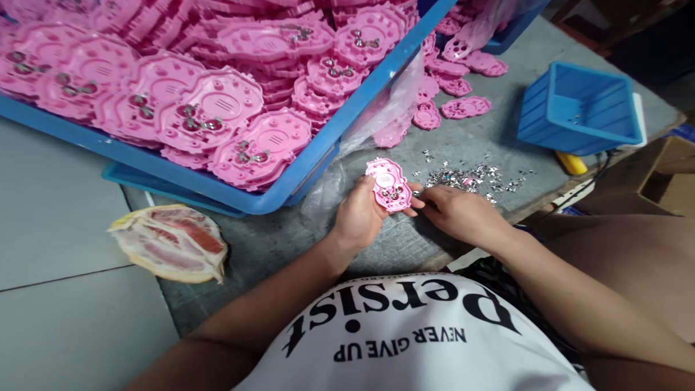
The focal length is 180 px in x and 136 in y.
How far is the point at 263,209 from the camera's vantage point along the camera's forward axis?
5.92 inches

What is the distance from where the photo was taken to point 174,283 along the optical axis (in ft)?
0.94

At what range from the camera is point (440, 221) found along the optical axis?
22.5 centimetres

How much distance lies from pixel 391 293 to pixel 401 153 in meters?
0.27

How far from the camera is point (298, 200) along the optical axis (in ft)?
0.76

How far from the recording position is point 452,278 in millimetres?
194

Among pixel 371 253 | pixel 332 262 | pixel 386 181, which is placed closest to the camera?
pixel 332 262

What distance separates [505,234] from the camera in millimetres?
187

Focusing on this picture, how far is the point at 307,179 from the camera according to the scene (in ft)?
0.76

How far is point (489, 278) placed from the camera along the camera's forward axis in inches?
12.67

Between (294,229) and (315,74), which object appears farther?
(294,229)

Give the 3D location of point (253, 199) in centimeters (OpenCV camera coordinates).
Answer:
(-7.7, 0.4, 15.2)

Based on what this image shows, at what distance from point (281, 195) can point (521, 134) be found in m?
0.39

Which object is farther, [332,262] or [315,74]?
[332,262]

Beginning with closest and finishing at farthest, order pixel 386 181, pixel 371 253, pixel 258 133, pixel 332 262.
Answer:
pixel 258 133 < pixel 332 262 < pixel 386 181 < pixel 371 253

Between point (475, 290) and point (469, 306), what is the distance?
2.5 cm

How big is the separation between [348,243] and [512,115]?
43.8 centimetres

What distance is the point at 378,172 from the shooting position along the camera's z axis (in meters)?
0.24

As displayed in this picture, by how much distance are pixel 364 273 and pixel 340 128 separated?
26.1cm

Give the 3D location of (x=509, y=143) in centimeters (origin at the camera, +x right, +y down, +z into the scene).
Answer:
(30.2, -12.9, 31.4)

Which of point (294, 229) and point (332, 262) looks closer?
point (332, 262)

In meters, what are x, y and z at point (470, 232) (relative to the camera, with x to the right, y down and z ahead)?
(0.144, 0.057, 0.201)

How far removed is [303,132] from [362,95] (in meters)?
0.07
